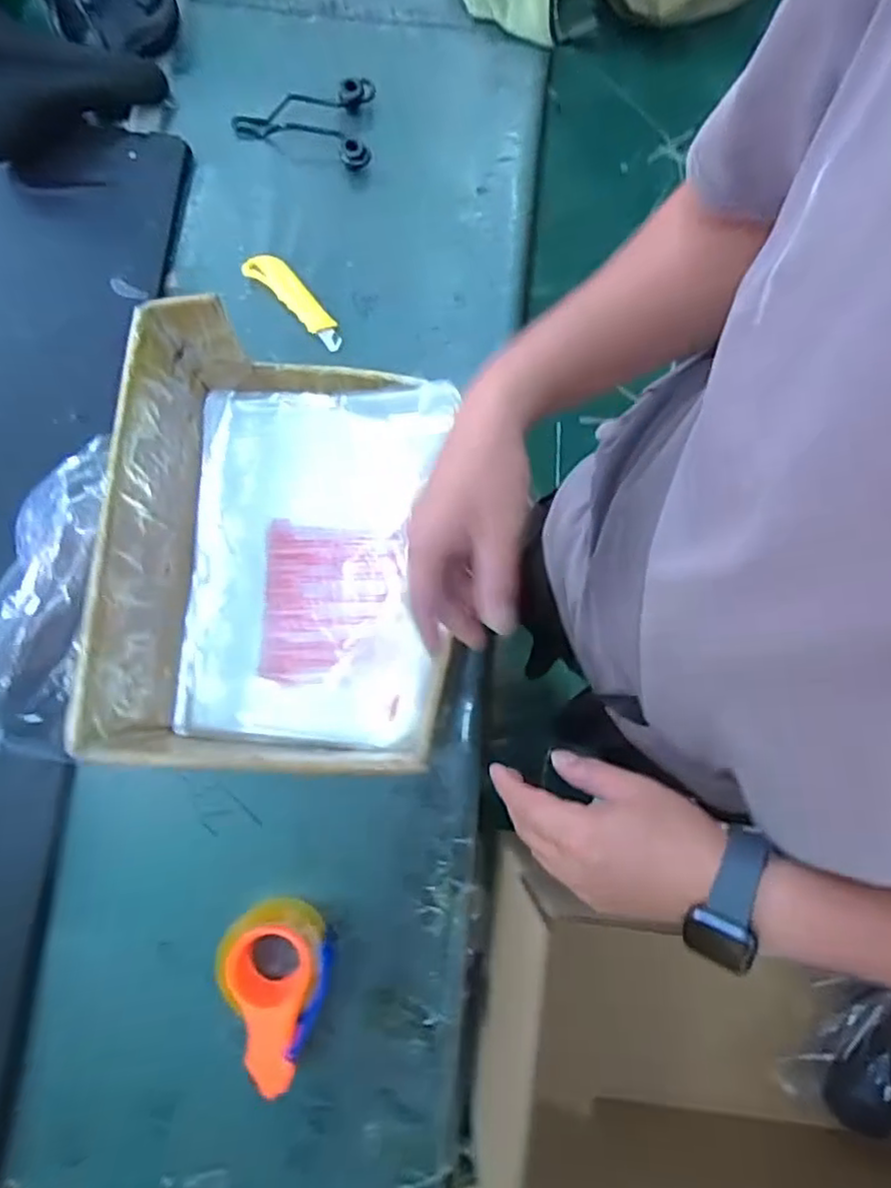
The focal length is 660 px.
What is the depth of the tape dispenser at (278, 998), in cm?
68.7
